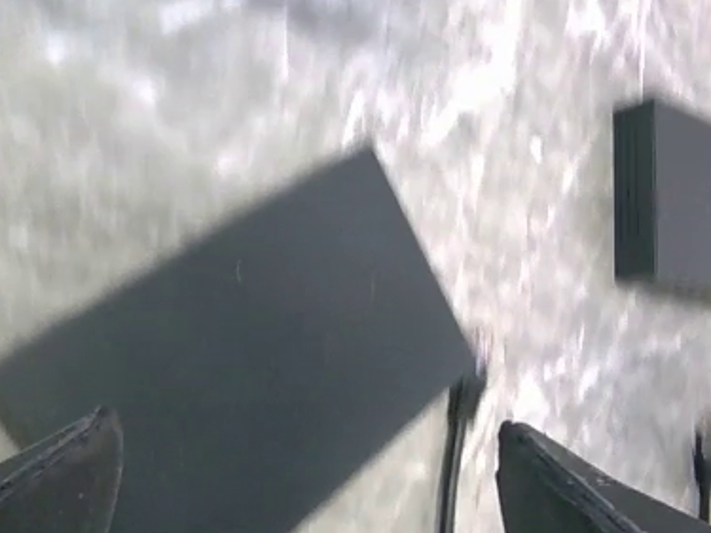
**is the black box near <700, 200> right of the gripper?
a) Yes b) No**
a

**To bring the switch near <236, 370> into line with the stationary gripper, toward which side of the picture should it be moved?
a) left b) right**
b

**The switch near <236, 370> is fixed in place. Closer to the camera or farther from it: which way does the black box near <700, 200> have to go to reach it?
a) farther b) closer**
b

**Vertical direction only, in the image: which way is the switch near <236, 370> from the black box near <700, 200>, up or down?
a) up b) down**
b

